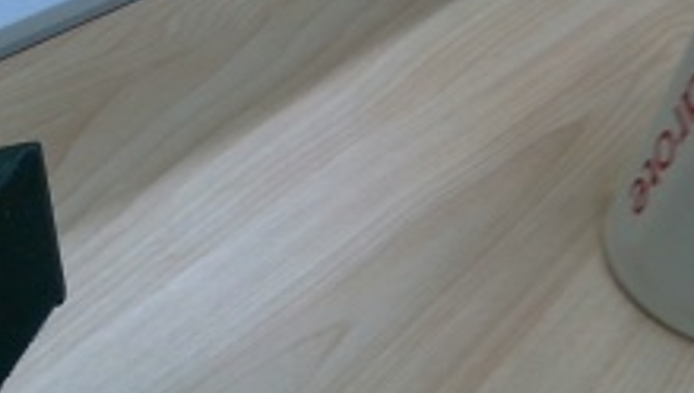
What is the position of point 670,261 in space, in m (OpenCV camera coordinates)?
(0.098, 0.020, 0.209)

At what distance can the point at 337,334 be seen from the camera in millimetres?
212

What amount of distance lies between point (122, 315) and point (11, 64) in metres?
0.129

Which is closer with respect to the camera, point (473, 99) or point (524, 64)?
point (473, 99)

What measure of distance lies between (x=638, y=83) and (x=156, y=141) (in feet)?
0.705

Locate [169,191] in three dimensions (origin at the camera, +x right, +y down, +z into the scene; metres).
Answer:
(-0.062, -0.002, 0.241)

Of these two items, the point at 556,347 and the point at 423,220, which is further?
the point at 423,220

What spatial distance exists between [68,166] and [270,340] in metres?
0.100

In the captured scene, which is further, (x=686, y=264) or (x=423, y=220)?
(x=423, y=220)

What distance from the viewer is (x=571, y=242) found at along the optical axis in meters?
0.247

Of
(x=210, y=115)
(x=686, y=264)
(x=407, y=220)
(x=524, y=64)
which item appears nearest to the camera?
(x=686, y=264)

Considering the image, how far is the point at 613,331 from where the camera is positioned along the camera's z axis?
8.81 inches

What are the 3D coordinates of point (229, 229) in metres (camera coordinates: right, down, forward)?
(-0.040, 0.011, 0.233)

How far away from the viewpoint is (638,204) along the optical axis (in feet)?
0.718

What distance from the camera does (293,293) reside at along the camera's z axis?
220mm

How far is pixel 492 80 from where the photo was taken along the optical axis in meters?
0.302

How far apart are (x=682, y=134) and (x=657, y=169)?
16mm

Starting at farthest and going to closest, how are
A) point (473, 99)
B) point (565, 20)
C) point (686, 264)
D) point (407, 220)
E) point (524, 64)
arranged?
point (565, 20)
point (524, 64)
point (473, 99)
point (407, 220)
point (686, 264)

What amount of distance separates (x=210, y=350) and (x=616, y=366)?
0.125m

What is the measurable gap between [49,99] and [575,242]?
8.03 inches

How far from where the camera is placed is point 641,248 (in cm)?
21.8

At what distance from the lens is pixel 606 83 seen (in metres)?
0.311

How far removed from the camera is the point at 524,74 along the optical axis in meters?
0.308
